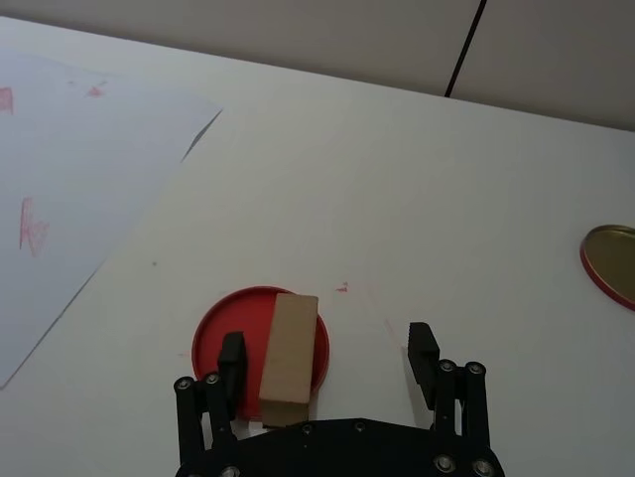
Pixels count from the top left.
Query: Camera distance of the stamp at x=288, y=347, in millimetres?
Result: 160 mm from the camera.
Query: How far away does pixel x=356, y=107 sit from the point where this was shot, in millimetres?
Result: Depth: 320 mm.
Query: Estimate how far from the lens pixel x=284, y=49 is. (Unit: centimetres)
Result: It's about 34.2 cm away.
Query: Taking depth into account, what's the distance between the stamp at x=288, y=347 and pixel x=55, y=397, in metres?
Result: They're about 0.109 m apart.
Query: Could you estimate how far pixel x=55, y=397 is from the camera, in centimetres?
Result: Roughly 17.3 cm.
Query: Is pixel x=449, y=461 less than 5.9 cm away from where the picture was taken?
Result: no
